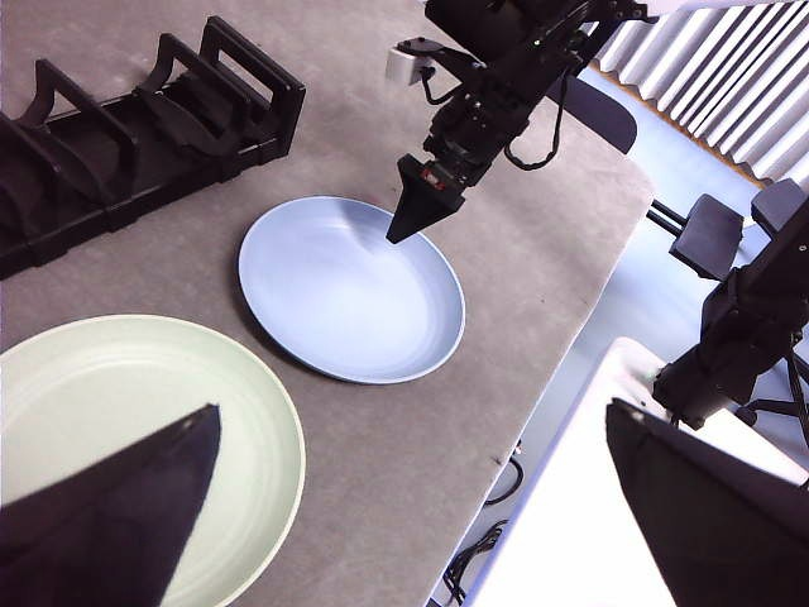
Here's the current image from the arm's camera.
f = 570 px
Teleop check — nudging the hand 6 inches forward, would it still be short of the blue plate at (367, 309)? yep
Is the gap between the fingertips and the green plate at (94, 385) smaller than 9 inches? nope
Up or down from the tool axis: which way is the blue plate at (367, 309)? down
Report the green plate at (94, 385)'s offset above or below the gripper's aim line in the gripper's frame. 4.1 inches down
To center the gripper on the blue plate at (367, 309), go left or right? left
